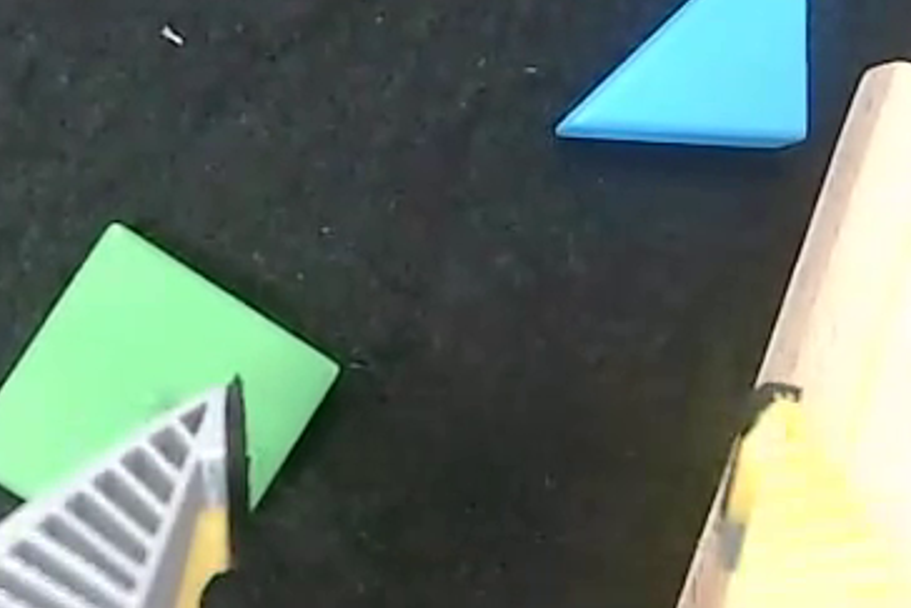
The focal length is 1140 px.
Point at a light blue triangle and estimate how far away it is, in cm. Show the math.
Position in the image: (714, 48)
Opposite edges: (675, 14), (797, 142)
Size in the image = √((797 − 675)² + (142 − 14)²) = 177 px
Real size ≈ 2.5 cm
Depth = focal length × real size / size in the image = 1140 × 2.5 / 177 = 16.1 cm
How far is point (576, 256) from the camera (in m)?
0.162
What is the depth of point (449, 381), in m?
0.159
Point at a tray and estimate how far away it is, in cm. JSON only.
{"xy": [817, 266], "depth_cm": 16.2}
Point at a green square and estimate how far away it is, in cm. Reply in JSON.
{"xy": [148, 361], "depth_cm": 14.5}
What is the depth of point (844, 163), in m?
0.165
